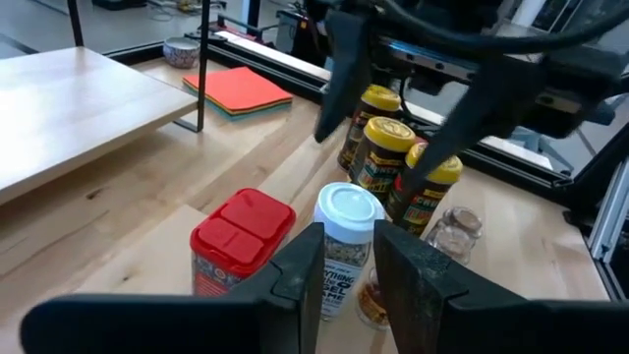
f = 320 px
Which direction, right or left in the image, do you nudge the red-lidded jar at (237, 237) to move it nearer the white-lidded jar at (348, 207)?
right
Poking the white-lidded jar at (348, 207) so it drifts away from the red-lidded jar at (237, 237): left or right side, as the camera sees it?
left
